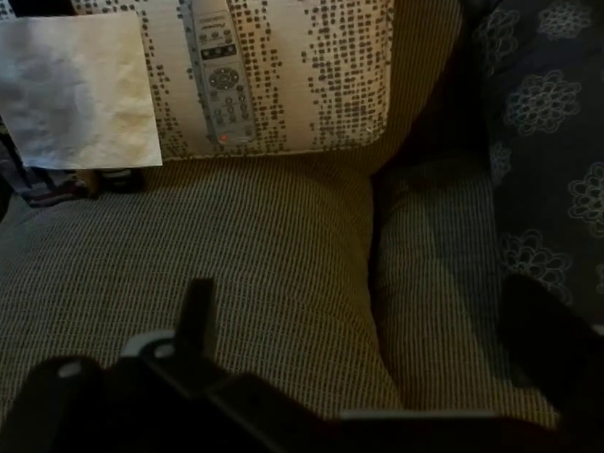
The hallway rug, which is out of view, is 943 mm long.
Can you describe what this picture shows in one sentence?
A dark gripper reaches over a brown ribbed couch where patterned pillows, a grey remote control and a pale square of paper or cloth can be seen in dim light.
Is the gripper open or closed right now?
The gripper is open.
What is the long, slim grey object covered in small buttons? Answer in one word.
Remote
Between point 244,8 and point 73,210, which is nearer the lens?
Point 244,8.
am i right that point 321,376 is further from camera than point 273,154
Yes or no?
No.
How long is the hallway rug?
943 mm long
